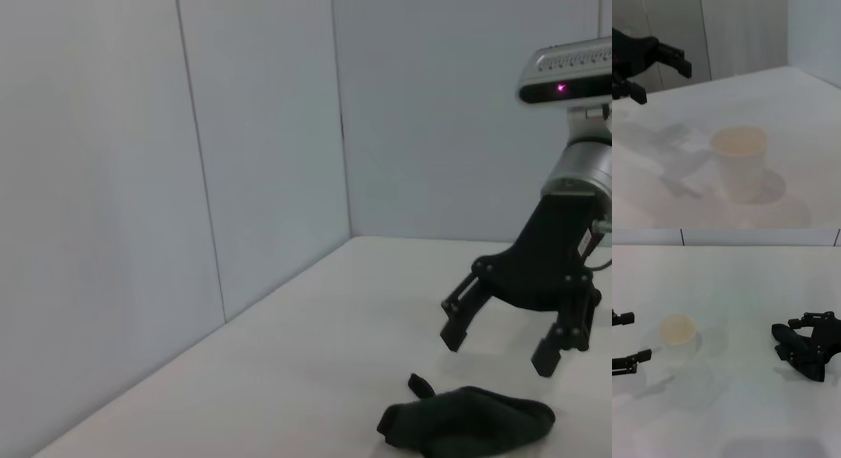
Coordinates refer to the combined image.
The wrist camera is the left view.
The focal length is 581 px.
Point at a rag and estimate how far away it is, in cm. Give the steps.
Location: (469, 424)
Opposite edges: (386, 408), (539, 440)
Size in the image = √((539 − 386)² + (440 − 408)²) = 156 px
Physical size ≈ 12.2 cm
Depth = focal length × physical size ÷ size in the image = 581 × 12.2 ÷ 156 = 45.4 cm
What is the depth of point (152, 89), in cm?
59.9
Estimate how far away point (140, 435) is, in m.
0.52
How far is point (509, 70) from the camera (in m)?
0.84
